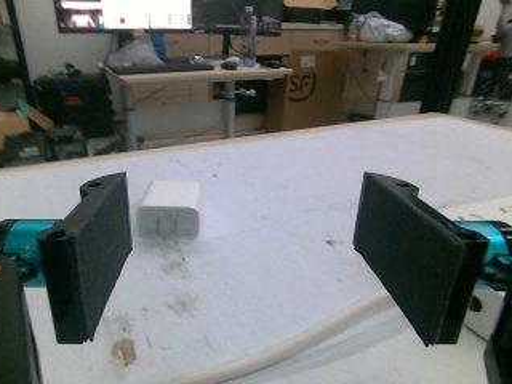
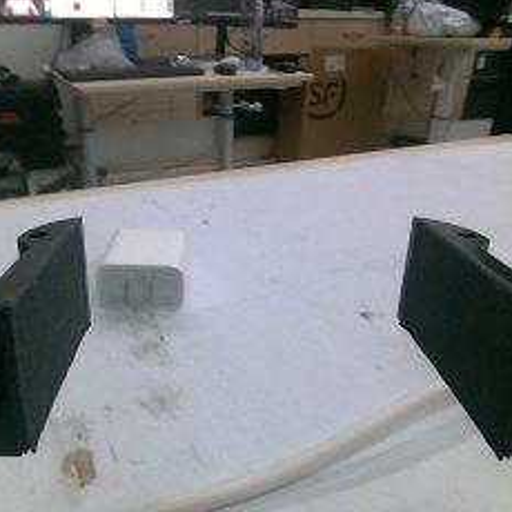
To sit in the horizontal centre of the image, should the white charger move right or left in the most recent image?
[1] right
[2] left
[1]
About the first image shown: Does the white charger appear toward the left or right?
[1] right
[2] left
[2]
